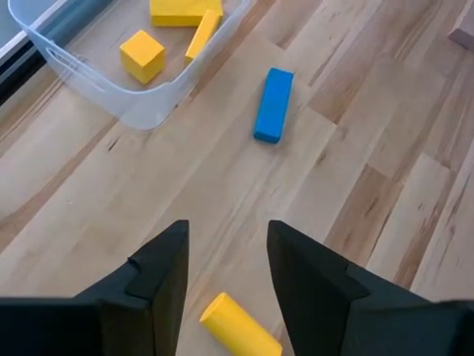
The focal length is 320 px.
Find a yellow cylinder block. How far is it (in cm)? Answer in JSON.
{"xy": [237, 326], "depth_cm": 23.8}
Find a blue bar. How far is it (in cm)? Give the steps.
Pixel: (273, 104)
Opposite edges: (260, 102), (288, 108)
Span in the image = √((288 - 260)² + (108 - 102)²) = 29 px
Real span ≈ 2.8 cm
Distance from the camera = focal length × real span / span in the image = 320 × 2.8 / 29 = 30.9 cm
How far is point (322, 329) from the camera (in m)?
0.071
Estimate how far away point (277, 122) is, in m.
0.305
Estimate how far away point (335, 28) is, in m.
0.365
